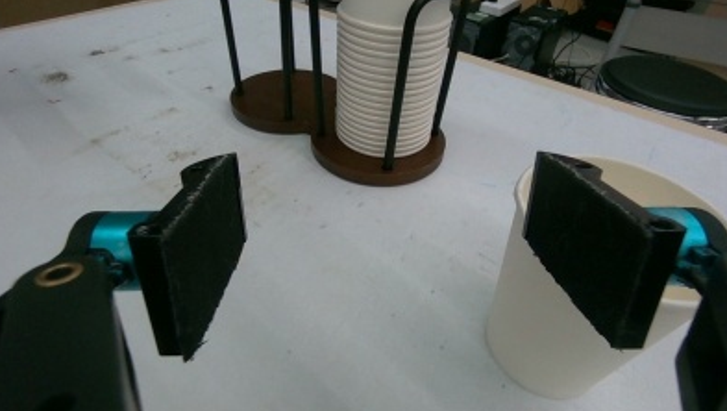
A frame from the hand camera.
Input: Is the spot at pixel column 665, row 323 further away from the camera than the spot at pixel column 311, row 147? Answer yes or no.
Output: no
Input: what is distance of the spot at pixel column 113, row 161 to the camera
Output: 296 mm
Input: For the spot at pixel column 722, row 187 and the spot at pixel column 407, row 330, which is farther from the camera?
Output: the spot at pixel column 722, row 187
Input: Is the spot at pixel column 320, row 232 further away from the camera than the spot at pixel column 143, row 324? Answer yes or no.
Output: yes
